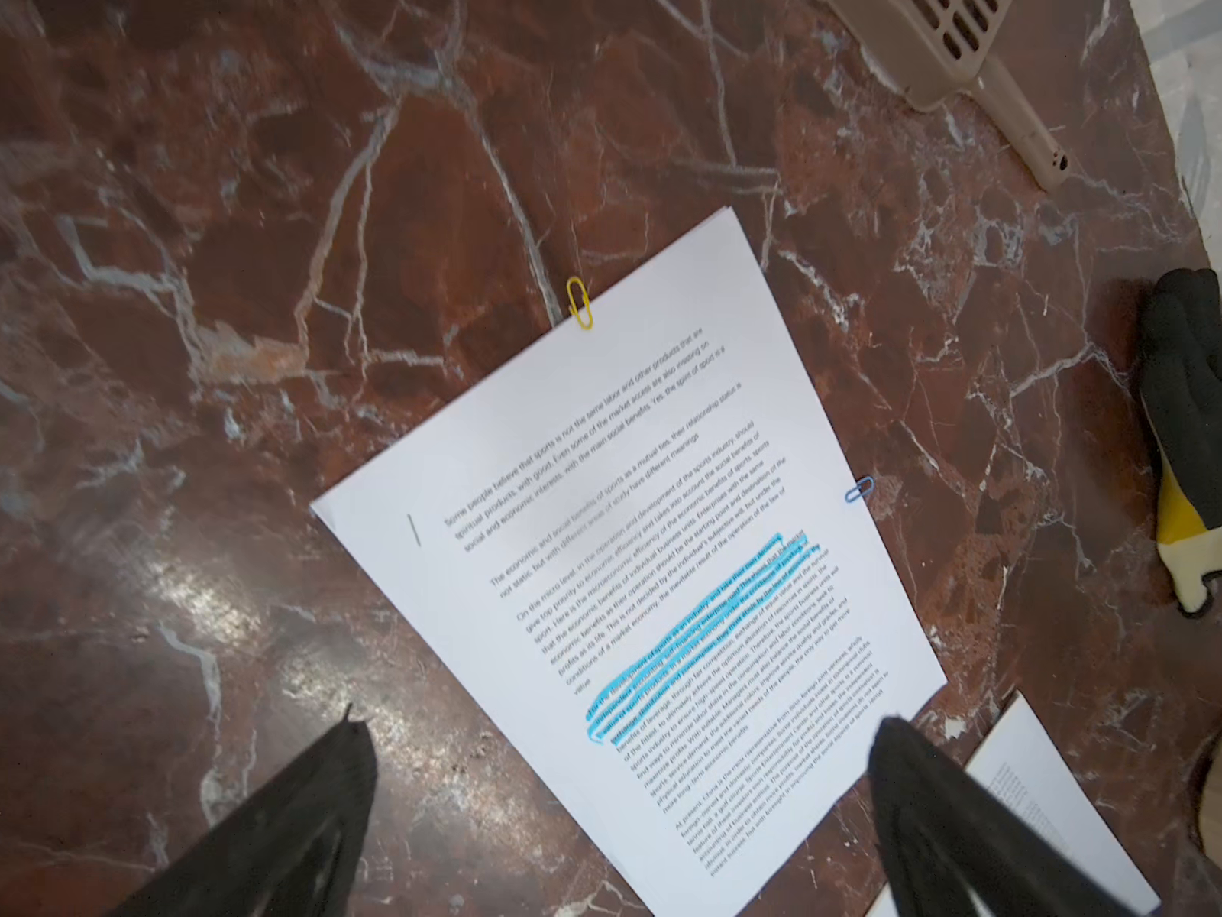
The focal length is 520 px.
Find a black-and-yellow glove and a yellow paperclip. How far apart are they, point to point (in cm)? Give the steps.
Black-and-yellow glove: pixel (1217, 399), depth ≈ 33.9 cm
Yellow paperclip: pixel (570, 278), depth ≈ 21.6 cm
Difference in the image plane ≈ 41.7 cm
Depth difference = 33.9 − 21.6 = 12.3 cm
Distance = √(difference in the image plane² + depth difference²) = √(41.7² + 12.3²) = 43.5 cm
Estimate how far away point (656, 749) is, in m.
0.255
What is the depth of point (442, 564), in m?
0.210
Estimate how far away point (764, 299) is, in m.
0.248
